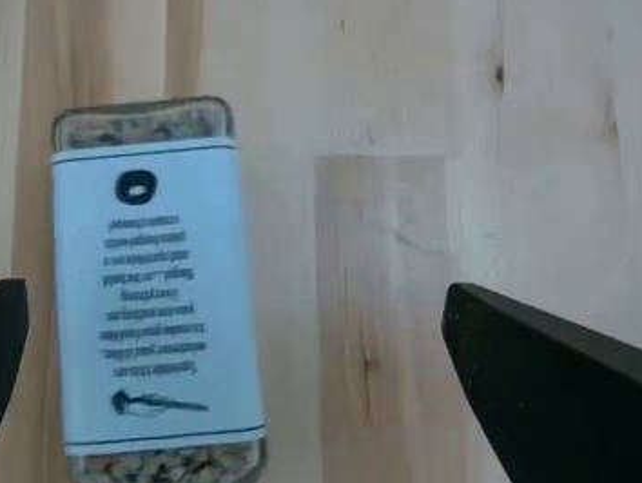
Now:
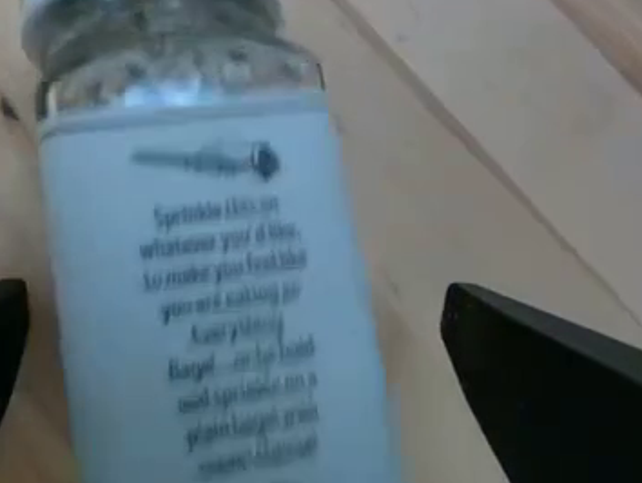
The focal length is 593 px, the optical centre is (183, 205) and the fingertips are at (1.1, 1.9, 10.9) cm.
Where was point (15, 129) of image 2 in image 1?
[496, 89]
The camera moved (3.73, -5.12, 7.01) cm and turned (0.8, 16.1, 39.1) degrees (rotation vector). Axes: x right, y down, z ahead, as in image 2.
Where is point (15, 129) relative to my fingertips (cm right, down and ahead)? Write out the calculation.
Match in image 1: (496, 89)
Lens distortion: small
With the camera's turn undone = (496, 89) rotated by (-0.8, -16.1, -39.1) degrees = (192, 0)
Parallax in x = 192 - 15 = 177 px
Pixels from centre = 192 - 183 = 9 px
Depth = (focal length · move right - pixels from centre · move ahead) / parallax = (593 · 3.73 - 9 · 7.01) / 177 = (2211.89 - 63.09) / 177 = 2148.8 / 177 = 12.1 cm
Right of the camera = (x - centre x) · depth / focal length = (15 - 183) · 12.1 / 593 = -3.4 cm
Down from the camera = (y - centre y) · depth / focal length = (129 - 205) · 12.1 / 593 = -1.6 cm
Offset = (right, down, depth) - fingertips = (-3.4, -1.6, 12.1) - (1.1, 1.9, 10.9) = (-4.5, -3.5, 1.2) cm
Between the fingers? no
